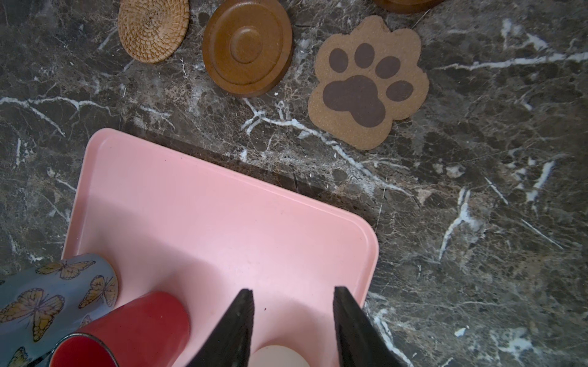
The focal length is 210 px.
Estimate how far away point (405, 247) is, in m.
0.210
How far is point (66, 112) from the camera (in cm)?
29.7
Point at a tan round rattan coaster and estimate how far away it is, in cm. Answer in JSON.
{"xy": [152, 20], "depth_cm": 26.4}
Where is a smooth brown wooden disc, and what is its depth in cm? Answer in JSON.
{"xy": [248, 32], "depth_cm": 23.7}
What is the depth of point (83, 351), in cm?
21.0
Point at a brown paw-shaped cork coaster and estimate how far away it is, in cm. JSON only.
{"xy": [370, 90], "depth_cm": 21.1}
